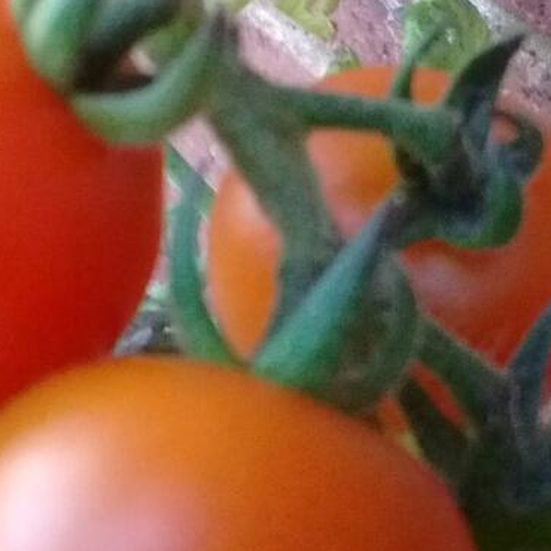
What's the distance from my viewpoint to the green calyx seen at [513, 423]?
The green calyx seen at [513, 423] sits about 5.6 inches away.
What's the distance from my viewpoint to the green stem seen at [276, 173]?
The green stem seen at [276, 173] sits about 5.0 inches away.
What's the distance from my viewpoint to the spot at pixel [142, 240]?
The spot at pixel [142, 240] sits about 5.2 inches away.
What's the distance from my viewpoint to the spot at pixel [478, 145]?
The spot at pixel [478, 145] sits about 5.5 inches away.
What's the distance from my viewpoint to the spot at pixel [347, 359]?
The spot at pixel [347, 359] sits about 5.1 inches away.
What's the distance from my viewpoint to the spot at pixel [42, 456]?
The spot at pixel [42, 456] sits about 4.9 inches away.
